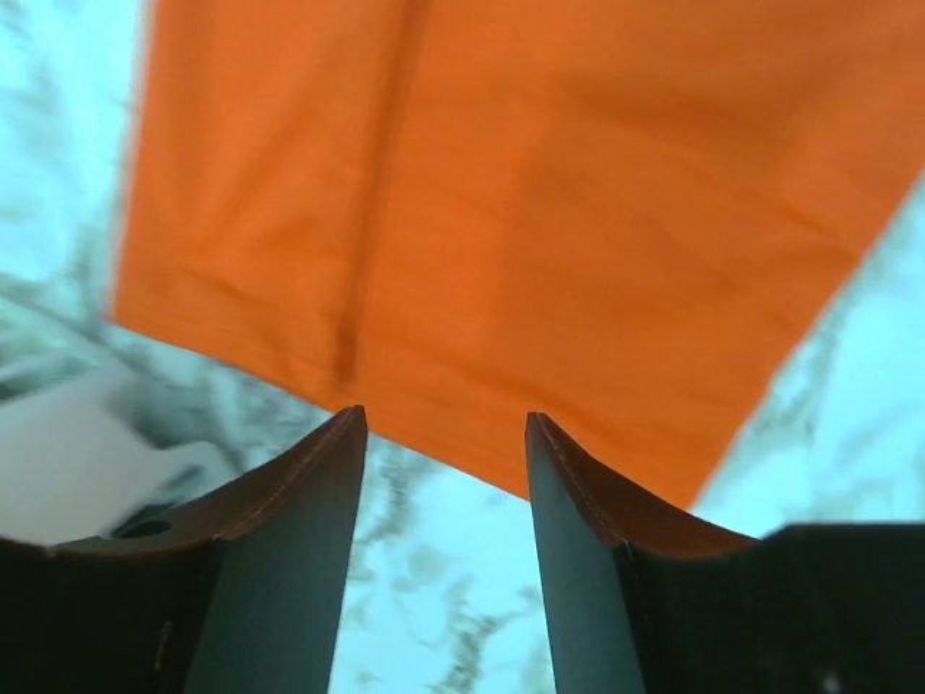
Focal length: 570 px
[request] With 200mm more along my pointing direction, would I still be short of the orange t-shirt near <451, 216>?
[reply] nope
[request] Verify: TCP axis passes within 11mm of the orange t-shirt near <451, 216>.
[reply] nope
